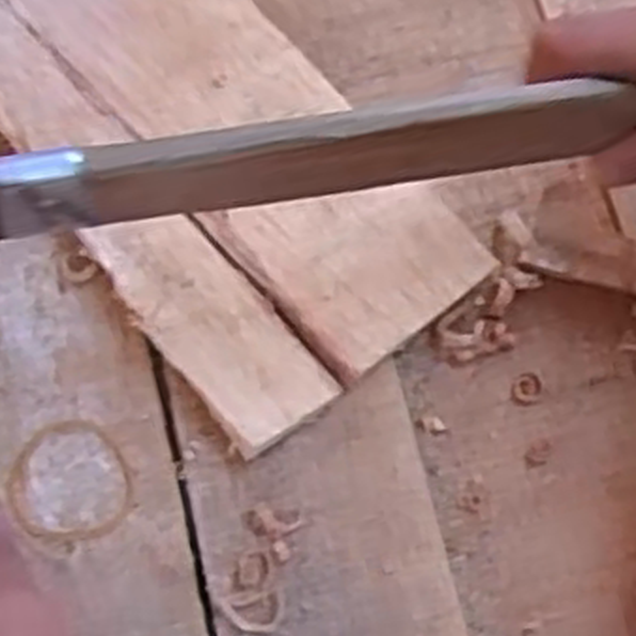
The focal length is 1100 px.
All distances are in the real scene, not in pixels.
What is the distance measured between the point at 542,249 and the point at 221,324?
0.345ft

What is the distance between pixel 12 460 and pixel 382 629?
119 mm

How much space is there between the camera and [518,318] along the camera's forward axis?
353 millimetres

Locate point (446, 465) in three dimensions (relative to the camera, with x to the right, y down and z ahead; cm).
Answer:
(4.0, 4.6, 33.8)

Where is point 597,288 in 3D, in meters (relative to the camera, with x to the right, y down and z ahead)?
(0.090, -0.009, 0.353)

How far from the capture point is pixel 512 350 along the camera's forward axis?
1.148ft

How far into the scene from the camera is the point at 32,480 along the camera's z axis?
1.062ft

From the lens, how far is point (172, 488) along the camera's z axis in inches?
12.76

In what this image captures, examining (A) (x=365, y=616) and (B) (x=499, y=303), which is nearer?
(A) (x=365, y=616)

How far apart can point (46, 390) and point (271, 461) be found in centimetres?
7.2

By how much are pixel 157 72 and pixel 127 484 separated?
0.137 meters

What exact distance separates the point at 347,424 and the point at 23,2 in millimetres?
179

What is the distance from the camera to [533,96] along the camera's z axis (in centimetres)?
27.1

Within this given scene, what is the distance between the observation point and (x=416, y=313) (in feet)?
1.101

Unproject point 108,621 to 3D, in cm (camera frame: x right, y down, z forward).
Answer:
(-5.9, 8.6, 30.9)

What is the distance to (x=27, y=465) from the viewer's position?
1.067 ft

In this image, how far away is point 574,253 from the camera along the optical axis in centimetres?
35.1

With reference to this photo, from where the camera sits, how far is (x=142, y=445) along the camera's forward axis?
1.075 feet

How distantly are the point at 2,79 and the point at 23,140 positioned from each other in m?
0.024
